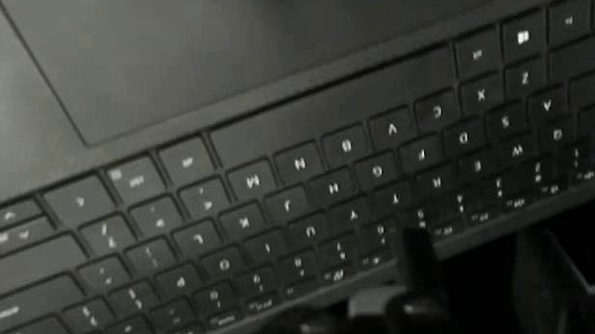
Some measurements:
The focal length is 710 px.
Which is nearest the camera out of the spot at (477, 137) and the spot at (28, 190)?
That would be the spot at (28, 190).
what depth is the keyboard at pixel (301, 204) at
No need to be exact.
Roughly 28 cm from the viewpoint.
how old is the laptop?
i can't tell its age from a photo.
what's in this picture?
it's a dim, slightly blurry, upside-down view of a dark laptop's keyboard and touchpad, with dark gripper parts at the bottom edge.
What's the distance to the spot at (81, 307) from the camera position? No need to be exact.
28 cm or so.
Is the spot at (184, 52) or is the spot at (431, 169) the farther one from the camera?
Farther: the spot at (431, 169)
